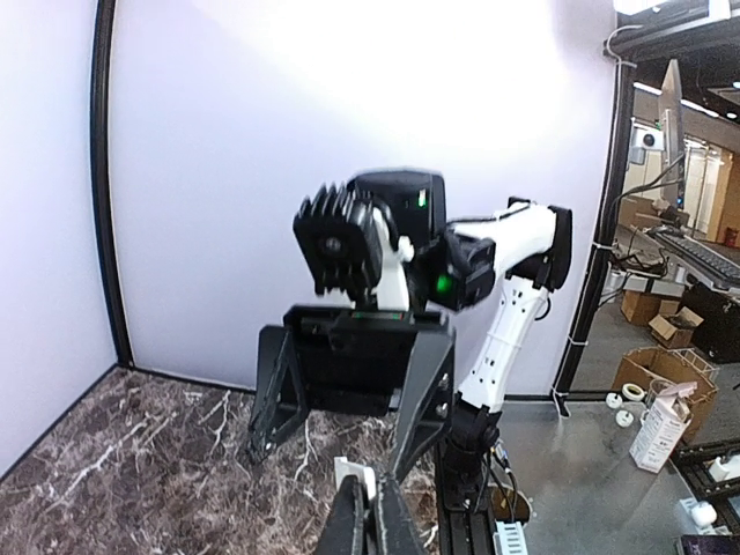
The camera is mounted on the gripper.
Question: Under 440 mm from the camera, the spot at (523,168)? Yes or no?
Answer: No

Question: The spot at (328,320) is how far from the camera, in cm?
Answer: 23 cm

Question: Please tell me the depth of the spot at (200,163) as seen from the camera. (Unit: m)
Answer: 0.70 m

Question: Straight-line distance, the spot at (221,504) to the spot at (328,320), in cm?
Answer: 45 cm

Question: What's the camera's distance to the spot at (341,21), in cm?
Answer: 58 cm

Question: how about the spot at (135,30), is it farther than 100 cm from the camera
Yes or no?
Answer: No

